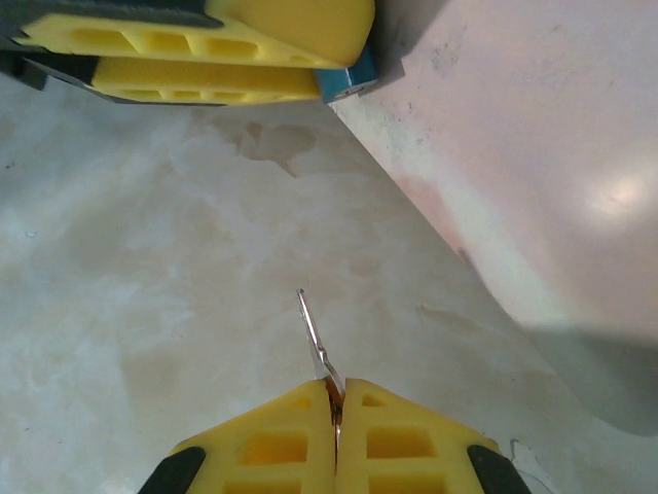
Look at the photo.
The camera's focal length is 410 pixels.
The spot at 76,306 lies at roughly 17 centimeters from the camera.
Checking the spot at 386,437 against the spot at 98,373, the farther from the camera turns out to be the spot at 98,373.
The spot at 50,233 sits 19 centimeters from the camera.
Between the spot at 369,39 and the spot at 23,178, the greater distance from the camera belongs to the spot at 23,178.
The z-distance from the camera to the spot at 504,390 is 13 centimeters.
Straight-line distance, the spot at 98,373 to the spot at 504,390: 15 centimeters.
